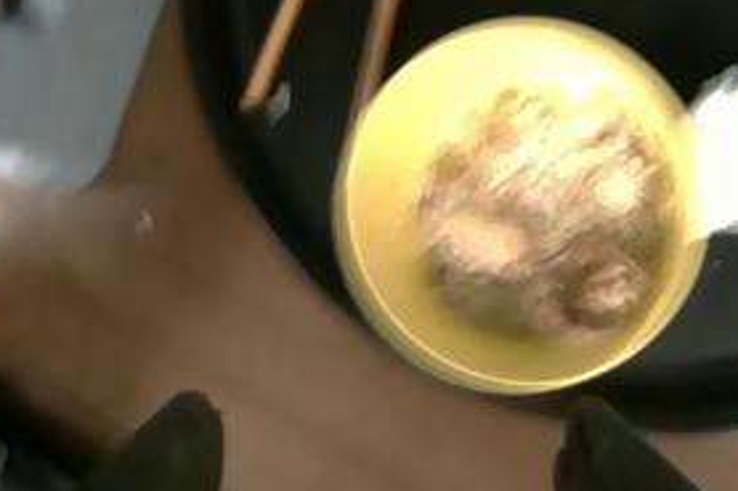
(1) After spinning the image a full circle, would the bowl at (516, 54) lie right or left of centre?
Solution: right
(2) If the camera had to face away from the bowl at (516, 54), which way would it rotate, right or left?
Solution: left
